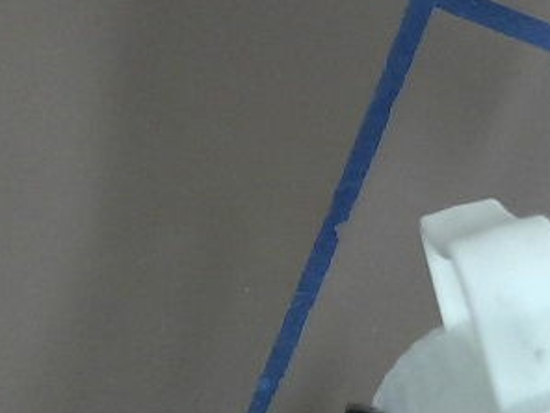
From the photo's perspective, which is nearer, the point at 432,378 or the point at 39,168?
the point at 432,378

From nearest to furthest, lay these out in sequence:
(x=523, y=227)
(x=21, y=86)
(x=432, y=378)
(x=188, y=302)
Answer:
(x=523, y=227) < (x=432, y=378) < (x=21, y=86) < (x=188, y=302)

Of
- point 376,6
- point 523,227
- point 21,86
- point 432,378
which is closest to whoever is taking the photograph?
point 523,227

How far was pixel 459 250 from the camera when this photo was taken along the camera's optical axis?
0.526 feet

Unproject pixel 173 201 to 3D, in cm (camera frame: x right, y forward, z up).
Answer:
(-4.1, 36.5, 0.2)

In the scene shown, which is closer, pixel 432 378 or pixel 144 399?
pixel 432 378

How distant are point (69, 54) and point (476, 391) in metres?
0.24

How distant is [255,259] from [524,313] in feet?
0.73

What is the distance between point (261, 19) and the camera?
1.111 feet

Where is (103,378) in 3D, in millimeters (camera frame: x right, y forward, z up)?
(-76, 395, -77)

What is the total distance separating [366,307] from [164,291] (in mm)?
88

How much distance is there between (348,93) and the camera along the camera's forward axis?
344 millimetres

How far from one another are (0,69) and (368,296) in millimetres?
175

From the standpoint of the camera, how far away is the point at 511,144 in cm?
34.5

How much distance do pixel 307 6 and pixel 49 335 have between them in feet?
0.60

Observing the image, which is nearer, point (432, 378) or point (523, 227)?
point (523, 227)

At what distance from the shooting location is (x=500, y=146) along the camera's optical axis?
34.6 cm

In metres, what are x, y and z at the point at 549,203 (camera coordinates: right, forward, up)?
(0.114, 0.352, 0.001)

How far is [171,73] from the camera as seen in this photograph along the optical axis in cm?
34.8

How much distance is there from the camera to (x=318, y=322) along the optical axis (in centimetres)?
37.8

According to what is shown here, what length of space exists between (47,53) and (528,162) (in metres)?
0.20

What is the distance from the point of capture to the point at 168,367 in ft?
1.28

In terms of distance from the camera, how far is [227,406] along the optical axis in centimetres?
39.5
